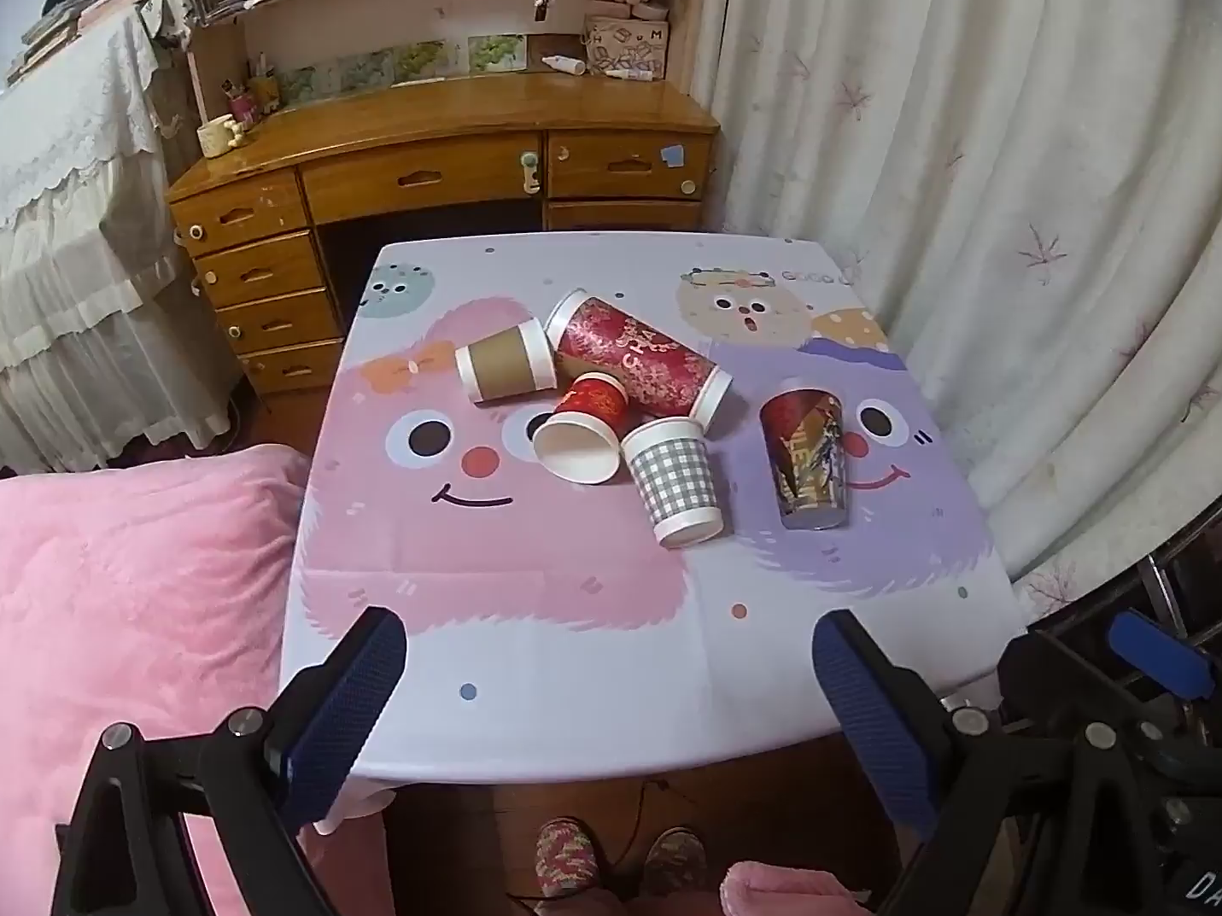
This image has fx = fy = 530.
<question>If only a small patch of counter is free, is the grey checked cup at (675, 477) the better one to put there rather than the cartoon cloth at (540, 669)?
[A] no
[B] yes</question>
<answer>B</answer>
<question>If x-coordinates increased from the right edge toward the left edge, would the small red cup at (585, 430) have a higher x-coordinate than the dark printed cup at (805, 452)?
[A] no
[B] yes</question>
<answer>B</answer>
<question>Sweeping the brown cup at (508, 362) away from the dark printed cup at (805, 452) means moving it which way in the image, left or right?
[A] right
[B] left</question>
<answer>B</answer>
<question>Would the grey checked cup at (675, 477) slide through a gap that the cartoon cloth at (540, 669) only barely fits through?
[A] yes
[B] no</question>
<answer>A</answer>
